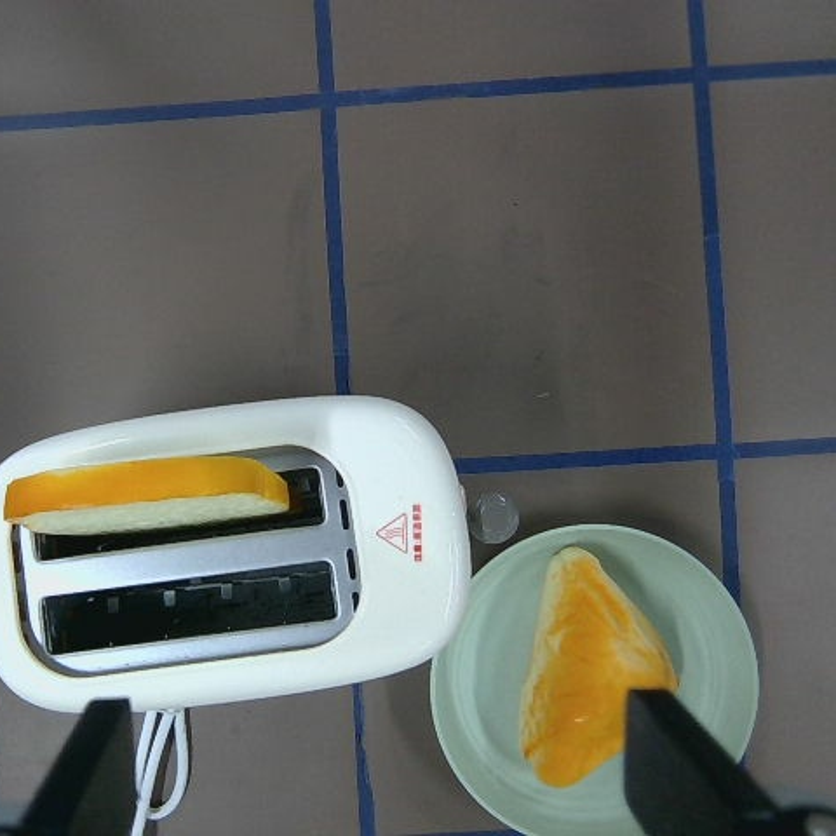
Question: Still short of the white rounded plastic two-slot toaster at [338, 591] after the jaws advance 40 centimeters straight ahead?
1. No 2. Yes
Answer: 1

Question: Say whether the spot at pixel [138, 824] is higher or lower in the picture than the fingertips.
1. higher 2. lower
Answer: 2

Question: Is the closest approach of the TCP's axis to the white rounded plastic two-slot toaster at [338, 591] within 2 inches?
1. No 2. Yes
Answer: 2

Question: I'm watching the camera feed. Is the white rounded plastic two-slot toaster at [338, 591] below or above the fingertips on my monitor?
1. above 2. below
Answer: 1

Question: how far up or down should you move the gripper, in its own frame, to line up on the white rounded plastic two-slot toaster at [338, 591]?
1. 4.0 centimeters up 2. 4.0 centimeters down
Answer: 2

